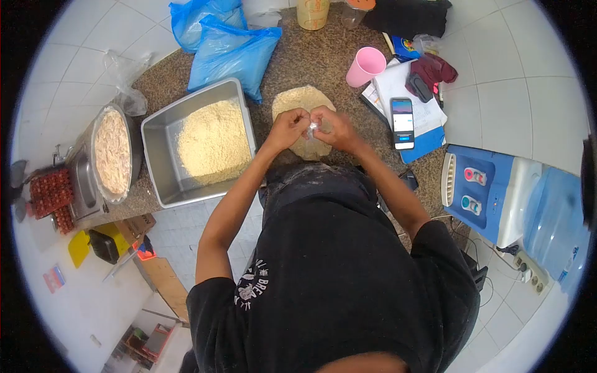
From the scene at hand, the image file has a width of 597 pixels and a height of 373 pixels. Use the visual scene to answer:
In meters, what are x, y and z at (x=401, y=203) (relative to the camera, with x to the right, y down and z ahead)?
(0.225, 0.048, 0.398)

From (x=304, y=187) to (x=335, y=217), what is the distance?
0.133 meters

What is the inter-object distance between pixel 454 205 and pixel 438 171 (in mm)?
161

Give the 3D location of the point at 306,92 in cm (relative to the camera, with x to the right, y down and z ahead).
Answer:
(0.8, -25.2, 49.6)

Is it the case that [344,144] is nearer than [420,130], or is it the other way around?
[344,144]

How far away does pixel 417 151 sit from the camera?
0.582 m

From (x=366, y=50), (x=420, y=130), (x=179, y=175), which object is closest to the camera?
(x=366, y=50)

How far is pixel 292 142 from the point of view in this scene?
43.4cm

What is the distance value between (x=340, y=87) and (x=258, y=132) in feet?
0.972

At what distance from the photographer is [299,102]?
506 mm

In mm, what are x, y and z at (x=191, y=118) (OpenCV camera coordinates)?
(-383, -220, 549)

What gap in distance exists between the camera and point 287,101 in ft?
1.657

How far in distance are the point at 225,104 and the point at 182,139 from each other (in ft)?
0.673

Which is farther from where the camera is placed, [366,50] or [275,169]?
[275,169]

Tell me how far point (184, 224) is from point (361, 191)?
70.39 inches

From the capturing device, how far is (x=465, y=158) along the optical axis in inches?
18.85

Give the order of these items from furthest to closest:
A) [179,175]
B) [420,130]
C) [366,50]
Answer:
1. [179,175]
2. [420,130]
3. [366,50]

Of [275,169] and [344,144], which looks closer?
[344,144]

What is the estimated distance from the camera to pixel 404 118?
0.539 meters

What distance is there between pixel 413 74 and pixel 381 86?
0.129 metres

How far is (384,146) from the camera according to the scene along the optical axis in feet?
1.943

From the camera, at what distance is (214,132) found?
0.536 meters

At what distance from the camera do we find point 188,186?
1.995ft
